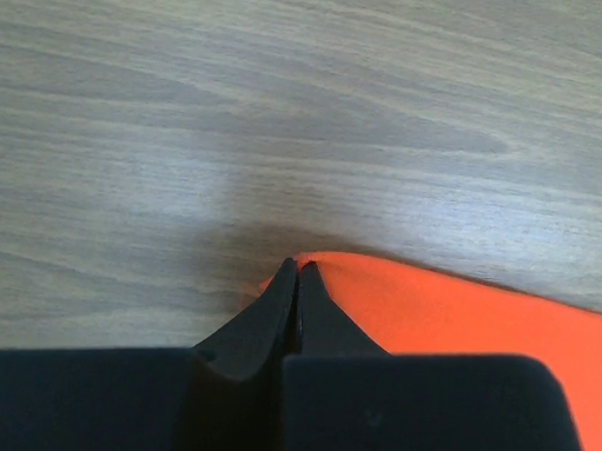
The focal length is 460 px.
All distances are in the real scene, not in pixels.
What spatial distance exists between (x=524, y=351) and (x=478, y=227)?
5.8cm

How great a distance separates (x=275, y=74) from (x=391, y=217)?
0.230 ft

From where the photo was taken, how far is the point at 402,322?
185 mm

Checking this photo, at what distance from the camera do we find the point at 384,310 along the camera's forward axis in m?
0.183

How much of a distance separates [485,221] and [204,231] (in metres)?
0.112

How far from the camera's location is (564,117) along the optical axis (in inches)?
7.19

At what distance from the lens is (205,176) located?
6.74 inches

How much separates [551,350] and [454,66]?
0.417ft

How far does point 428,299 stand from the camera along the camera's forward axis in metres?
0.185

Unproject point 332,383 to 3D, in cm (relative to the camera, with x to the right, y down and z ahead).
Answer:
(0.2, 1.1, 3.2)

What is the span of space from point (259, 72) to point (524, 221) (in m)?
0.123

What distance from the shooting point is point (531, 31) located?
0.177 meters

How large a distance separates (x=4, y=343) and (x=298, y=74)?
0.146 metres

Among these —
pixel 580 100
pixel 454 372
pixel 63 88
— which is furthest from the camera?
pixel 580 100

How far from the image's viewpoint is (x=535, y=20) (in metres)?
0.176

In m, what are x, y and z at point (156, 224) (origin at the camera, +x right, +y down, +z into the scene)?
(-0.053, -0.001, 0.172)

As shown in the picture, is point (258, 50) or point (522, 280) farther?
point (522, 280)

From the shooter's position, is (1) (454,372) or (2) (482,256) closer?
(1) (454,372)

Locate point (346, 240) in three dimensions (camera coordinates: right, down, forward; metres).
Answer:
(0.018, 0.006, 0.180)

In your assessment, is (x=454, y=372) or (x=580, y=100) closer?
(x=454, y=372)

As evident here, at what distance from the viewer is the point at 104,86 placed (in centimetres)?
16.3

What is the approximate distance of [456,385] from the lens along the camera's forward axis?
0.031 m

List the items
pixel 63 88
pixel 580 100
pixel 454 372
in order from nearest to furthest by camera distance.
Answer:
pixel 454 372 < pixel 63 88 < pixel 580 100
